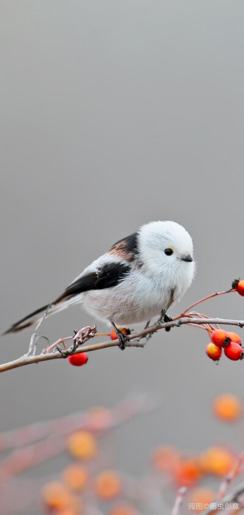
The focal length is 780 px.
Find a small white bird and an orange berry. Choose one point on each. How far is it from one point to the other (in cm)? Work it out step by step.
Small white bird: at (130, 278), depth ≈ 46.1 cm
Orange berry: at (57, 496), depth ≈ 38.4 cm
Gap across the image ≈ 11.2 cm
Depth gap = 46.1 - 38.4 = 7.7 cm
Distance = sqrt(gap across the image^2 + depth gap^2) = sqrt(11.2^2 + 7.7^2) = 13.6 cm
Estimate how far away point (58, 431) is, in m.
0.413
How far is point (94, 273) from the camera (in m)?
0.489
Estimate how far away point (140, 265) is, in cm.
46.0
